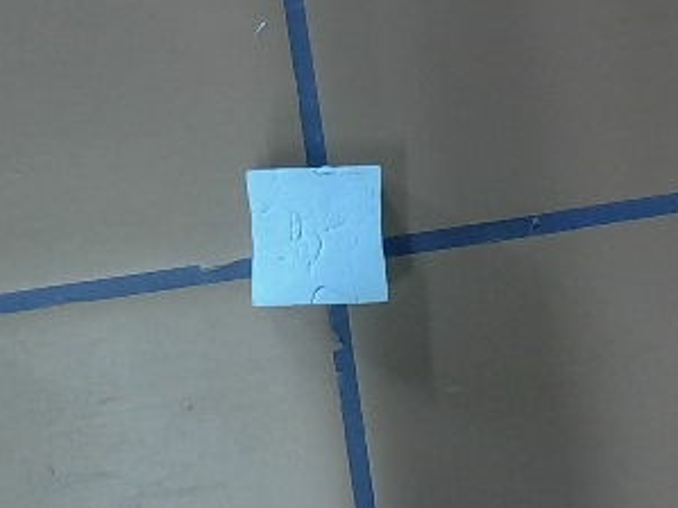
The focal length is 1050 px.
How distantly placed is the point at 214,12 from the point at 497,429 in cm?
24.1

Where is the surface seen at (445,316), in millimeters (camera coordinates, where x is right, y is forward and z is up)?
(51, 505, -30)

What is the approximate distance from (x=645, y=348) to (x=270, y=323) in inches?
7.04

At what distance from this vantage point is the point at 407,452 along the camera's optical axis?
19.99 inches

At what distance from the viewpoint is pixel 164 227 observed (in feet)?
1.641

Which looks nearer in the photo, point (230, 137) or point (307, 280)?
point (307, 280)

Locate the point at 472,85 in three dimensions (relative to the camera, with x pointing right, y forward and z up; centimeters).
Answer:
(6.3, 50.1, 8.0)

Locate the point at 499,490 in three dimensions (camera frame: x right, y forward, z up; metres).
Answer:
(0.078, 0.509, -0.114)

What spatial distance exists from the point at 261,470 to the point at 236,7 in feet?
0.727

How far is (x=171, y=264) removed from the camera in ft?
1.644

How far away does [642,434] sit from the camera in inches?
20.06

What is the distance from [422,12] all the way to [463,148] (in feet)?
0.219

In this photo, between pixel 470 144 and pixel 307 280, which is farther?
pixel 470 144

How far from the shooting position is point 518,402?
19.99 inches

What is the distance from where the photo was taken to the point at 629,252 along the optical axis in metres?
0.506

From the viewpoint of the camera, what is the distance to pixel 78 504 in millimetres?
505

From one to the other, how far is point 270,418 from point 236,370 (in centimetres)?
2.8

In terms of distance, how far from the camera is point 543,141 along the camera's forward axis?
1.650 ft

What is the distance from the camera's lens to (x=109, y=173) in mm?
499

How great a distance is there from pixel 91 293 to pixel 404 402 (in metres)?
0.159

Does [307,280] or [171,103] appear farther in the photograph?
[171,103]
